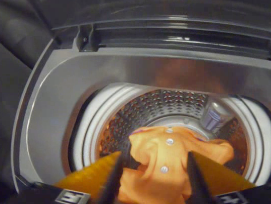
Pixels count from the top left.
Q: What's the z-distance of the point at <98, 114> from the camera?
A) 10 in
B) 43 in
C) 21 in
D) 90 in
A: A) 10 in
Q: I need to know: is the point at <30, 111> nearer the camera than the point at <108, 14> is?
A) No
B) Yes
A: A) No
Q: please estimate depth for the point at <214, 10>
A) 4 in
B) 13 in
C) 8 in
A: A) 4 in
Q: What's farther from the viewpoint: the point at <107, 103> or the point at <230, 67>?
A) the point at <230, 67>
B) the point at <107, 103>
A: B) the point at <107, 103>
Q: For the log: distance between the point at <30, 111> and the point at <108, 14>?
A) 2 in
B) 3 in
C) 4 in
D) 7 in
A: D) 7 in
